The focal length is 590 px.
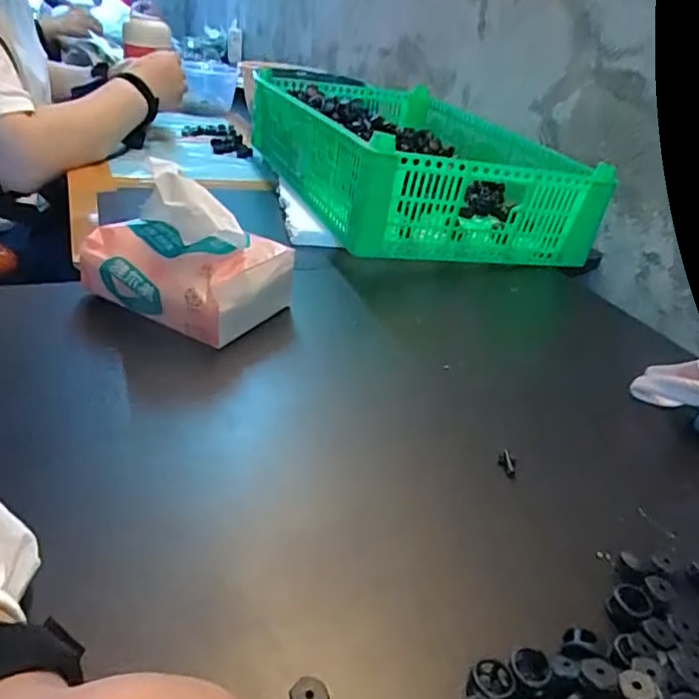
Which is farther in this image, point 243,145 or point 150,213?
point 243,145

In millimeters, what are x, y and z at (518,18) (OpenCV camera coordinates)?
(242, -474, 842)

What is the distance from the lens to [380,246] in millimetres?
575

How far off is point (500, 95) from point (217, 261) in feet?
2.242

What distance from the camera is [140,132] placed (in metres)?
0.826

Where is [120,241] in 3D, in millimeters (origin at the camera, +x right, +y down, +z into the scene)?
(-173, -82, 443)

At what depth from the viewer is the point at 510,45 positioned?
0.870 meters

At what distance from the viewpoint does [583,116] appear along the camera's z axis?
752 millimetres

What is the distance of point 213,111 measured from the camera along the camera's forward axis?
1157mm

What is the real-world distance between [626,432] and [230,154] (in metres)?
0.728

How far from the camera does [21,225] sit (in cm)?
89.8

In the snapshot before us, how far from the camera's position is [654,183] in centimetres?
65.4

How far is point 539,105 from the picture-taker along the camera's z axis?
31.92 inches

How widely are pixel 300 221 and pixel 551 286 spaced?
272 mm

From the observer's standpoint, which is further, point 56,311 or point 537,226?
point 537,226

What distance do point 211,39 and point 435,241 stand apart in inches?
70.42

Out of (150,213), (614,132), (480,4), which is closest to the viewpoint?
(150,213)

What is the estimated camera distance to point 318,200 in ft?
2.246

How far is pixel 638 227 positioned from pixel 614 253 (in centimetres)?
4.1

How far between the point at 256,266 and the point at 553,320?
281 mm

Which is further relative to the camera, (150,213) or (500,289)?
(500,289)

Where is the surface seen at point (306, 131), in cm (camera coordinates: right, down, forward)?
(-5.1, -26.0, 70.1)

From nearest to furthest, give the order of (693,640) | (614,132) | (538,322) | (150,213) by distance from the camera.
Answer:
(693,640), (150,213), (538,322), (614,132)
